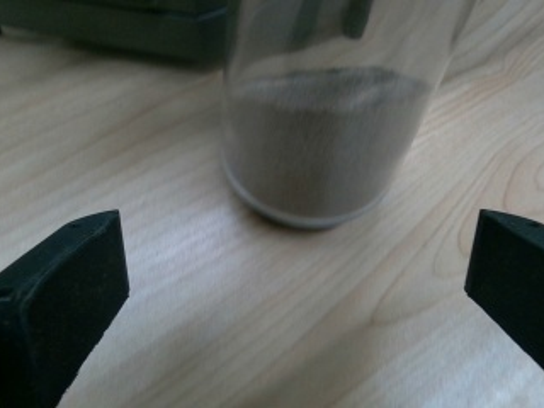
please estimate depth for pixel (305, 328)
151 millimeters
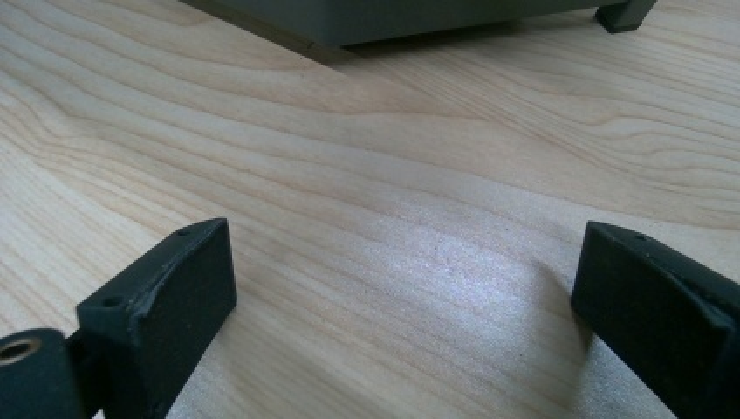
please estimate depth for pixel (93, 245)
63 millimeters
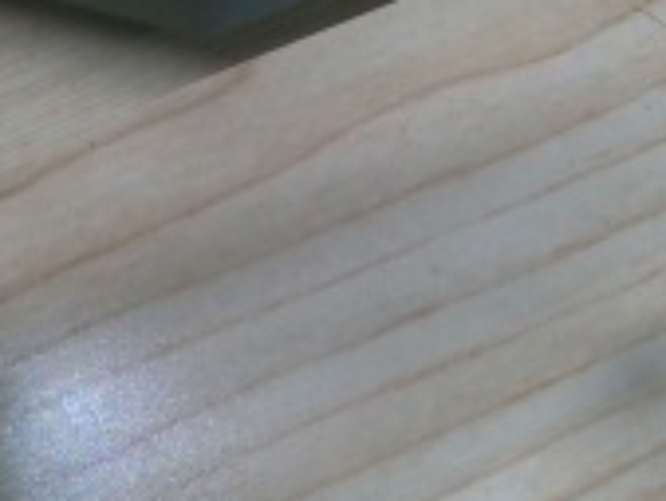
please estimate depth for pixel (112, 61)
131 millimeters
